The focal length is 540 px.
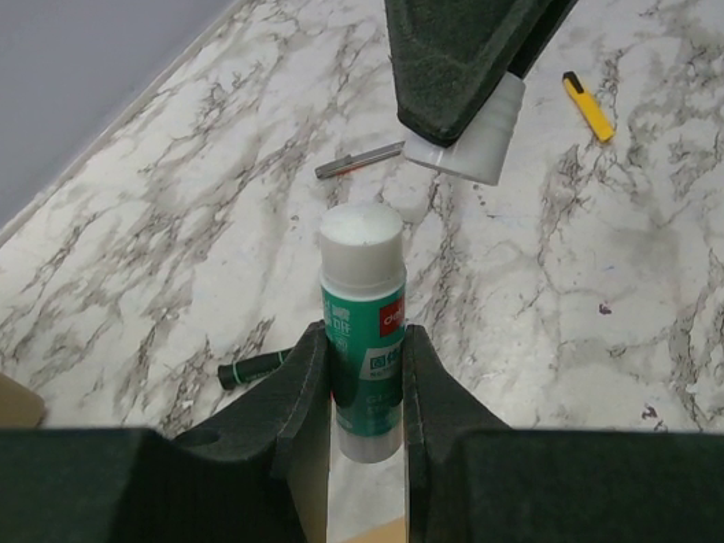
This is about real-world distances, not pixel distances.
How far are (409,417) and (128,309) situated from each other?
0.452m

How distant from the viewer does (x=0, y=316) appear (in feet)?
1.694

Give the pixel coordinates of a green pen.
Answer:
(254,370)

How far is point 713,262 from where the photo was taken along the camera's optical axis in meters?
0.382

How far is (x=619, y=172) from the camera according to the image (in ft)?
1.466

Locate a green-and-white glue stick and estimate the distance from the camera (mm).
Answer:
(365, 333), 118 mm

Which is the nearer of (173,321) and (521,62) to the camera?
(521,62)

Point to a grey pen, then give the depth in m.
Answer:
[361, 161], 0.515 m

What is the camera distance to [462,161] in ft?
0.330

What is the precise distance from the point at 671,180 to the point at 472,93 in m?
0.415

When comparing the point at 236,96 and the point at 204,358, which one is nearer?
the point at 204,358

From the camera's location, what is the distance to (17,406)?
40.9 centimetres

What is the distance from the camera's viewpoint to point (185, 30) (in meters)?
0.718

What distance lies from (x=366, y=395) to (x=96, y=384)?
395 millimetres

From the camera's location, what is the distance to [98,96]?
64.5 centimetres

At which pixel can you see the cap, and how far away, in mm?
(466,147), 100 mm

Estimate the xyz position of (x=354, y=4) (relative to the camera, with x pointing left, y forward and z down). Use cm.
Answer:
(0.9, 68.3, -34.1)

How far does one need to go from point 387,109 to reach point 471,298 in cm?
24.5

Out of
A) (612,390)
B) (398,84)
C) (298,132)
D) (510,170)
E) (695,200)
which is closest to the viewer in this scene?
(398,84)

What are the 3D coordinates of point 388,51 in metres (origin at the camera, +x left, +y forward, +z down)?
(-0.031, 0.612, -0.252)

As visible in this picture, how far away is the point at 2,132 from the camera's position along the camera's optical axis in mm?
571
